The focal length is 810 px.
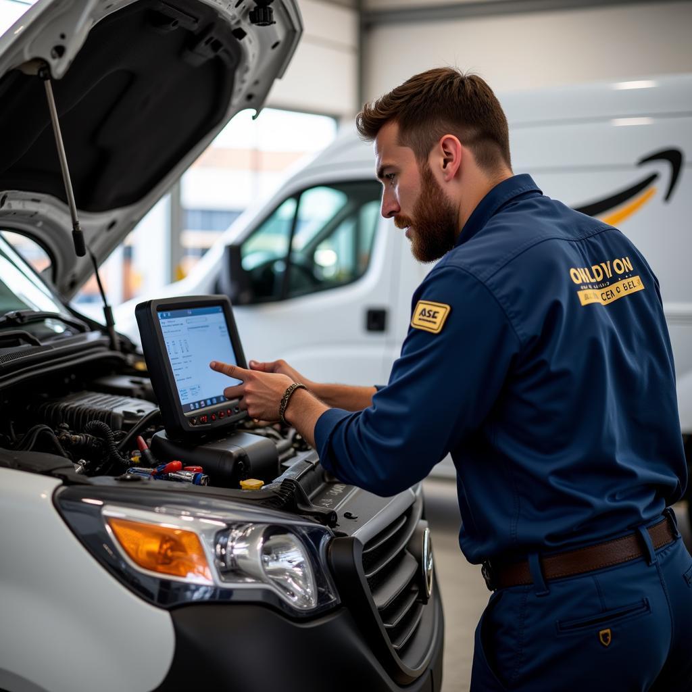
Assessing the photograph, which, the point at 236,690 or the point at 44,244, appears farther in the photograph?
the point at 44,244

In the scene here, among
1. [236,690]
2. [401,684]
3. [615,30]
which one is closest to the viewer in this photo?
[236,690]

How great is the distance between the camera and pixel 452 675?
116 inches

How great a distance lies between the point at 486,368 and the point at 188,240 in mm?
8083

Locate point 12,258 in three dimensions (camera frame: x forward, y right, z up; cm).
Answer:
(274, -113, 30)

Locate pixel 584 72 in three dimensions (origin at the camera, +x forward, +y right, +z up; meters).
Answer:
(8.43, 2.49, 2.85)

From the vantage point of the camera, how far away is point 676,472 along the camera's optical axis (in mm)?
1711

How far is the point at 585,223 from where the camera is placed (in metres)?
1.68

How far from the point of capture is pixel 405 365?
1512 mm

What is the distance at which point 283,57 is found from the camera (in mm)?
2742

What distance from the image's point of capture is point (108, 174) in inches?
116

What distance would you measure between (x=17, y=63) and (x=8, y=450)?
88cm

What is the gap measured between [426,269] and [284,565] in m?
2.99

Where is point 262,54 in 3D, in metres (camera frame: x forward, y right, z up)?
(2.69, -0.28, 0.97)

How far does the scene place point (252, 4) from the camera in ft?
7.77

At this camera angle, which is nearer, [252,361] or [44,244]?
[252,361]

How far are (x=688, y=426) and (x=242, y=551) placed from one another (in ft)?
9.66

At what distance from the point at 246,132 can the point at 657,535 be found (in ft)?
26.8

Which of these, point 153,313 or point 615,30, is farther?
point 615,30

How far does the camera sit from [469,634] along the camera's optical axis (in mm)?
3277

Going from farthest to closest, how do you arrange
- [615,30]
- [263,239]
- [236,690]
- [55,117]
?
[615,30] > [263,239] > [55,117] > [236,690]

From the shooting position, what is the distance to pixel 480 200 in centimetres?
169

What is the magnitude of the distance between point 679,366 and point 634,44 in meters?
5.51
